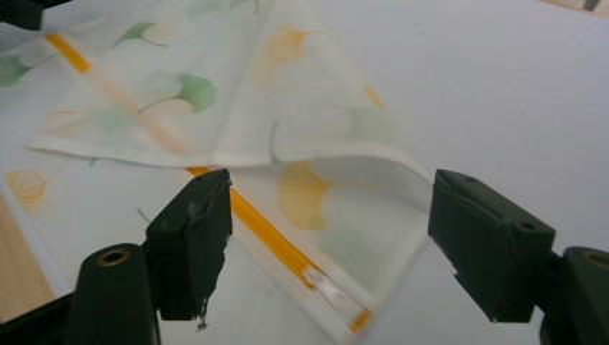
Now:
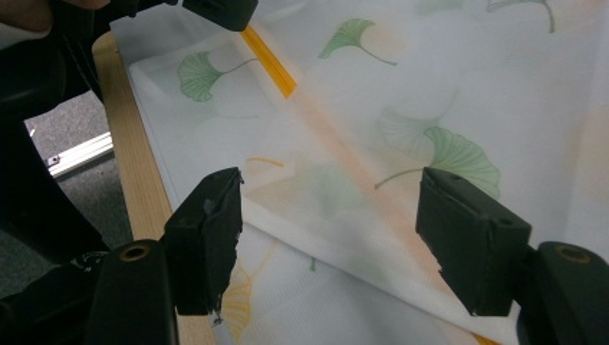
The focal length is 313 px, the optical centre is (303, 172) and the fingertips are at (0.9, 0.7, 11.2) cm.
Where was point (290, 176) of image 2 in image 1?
[81, 118]
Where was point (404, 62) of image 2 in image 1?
[173, 44]
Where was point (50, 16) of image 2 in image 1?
out of view
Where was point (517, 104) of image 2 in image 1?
[238, 55]
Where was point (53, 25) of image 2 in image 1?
out of view
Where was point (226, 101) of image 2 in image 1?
[33, 85]
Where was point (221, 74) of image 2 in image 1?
[30, 68]
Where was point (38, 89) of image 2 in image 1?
out of view
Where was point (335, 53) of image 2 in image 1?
[122, 44]
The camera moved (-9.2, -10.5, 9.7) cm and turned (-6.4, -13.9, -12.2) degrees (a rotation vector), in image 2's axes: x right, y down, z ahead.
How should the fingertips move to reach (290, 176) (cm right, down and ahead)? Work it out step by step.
Match in image 1: (81, 118)
Lens distortion: small
Without the rotation = (81, 118) rotated by (6.4, 13.9, 12.2) degrees = (192, 56)
Shift in y = 56 - 176 = -120 px
Pixels from centre = 56 - 172 = -116 px
Depth = (focal length * move down - pixels from centre * move ahead) / shift = (313 * (-10.5) - (-116) * 9.7) / (-120) = (-3286.5 - (-1125.2)) / (-120) = -2161.3 / (-120) = 18.0 cm
Right of the camera = (x - centre x) * depth / focal length = (290 - 303) * 18.0 / 313 = -0.7 cm
Down from the camera = (y - centre y) * depth / focal length = (176 - 172) * 18.0 / 313 = 0.2 cm
From the fingertips = (right, down, depth) - fingertips = (-0.7, 0.2, 18.0) - (0.9, 0.7, 11.2) = (-1.6, -0.5, 6.8) cm
Is that point where the fingertips would close? no
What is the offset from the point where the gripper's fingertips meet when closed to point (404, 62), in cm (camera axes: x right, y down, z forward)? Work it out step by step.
Match in image 1: (173, 44)
Lens distortion: small
Without the rotation = (173, 44) rotated by (6.4, 13.9, 12.2) degrees = (283, -7)
Shift in x = 283 - 404 = -121 px
Pixels from centre = 283 - 303 = -20 px
Depth = (focal length * move right - pixels from centre * move ahead) / shift = (313 * (-9.2) - (-20) * 9.7) / (-121) = (-2879.6 - (-194)) / (-121) = -2685.6 / (-121) = 22.2 cm
Right of the camera = (x - centre x) * depth / focal length = (404 - 303) * 22.2 / 313 = 7.2 cm
Down from the camera = (y - centre y) * depth / focal length = (62 - 172) * 22.2 / 313 = -7.8 cm
From the fingertips = (right, down, depth) - fingertips = (7.2, -7.8, 22.2) - (0.9, 0.7, 11.2) = (6.3, -8.5, 11.0) cm
Is that point where the fingertips would close? no
